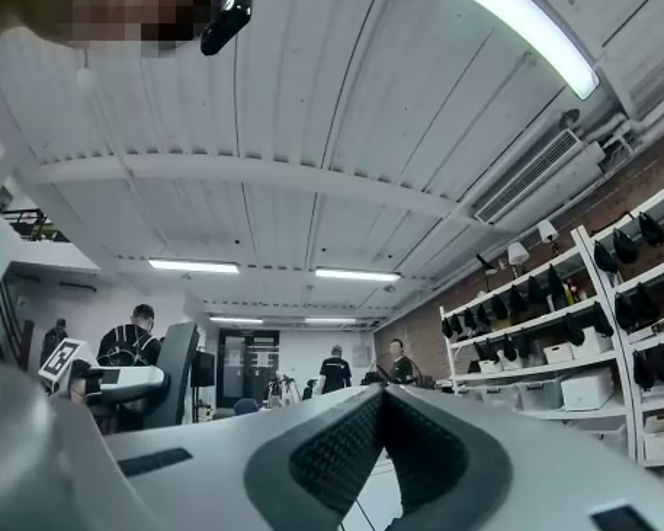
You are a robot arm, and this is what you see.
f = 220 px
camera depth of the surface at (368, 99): 139.9 centimeters
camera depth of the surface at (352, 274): 311.1 centimeters
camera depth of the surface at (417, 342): 456.0 centimeters
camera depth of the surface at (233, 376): 571.5 centimeters
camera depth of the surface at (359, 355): 566.4 centimeters
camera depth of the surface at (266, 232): 294.8 centimeters
